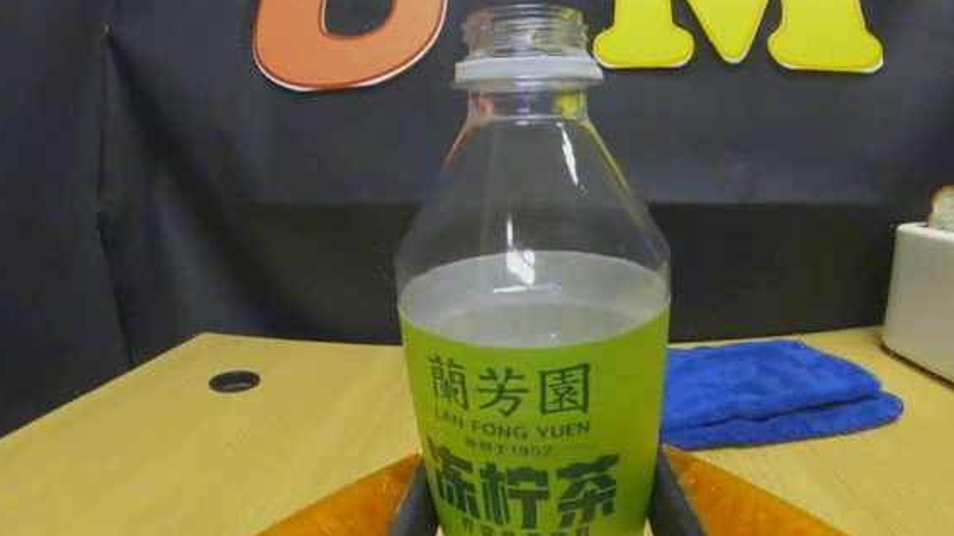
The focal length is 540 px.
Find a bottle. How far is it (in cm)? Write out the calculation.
Position in the image: (530, 253)
Edge pixels: (401, 328), (667, 328)
Size in pixels = 667 - 401 = 266 px
Physical size ≈ 5.6 cm
Distance from the camera = focal length * physical size / size in pixels = 540 * 5.6 / 266 = 11.4 cm
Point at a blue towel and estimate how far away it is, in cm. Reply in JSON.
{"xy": [757, 392], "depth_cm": 40.1}
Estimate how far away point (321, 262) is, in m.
0.641
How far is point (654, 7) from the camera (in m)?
0.580
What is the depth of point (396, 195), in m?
0.624
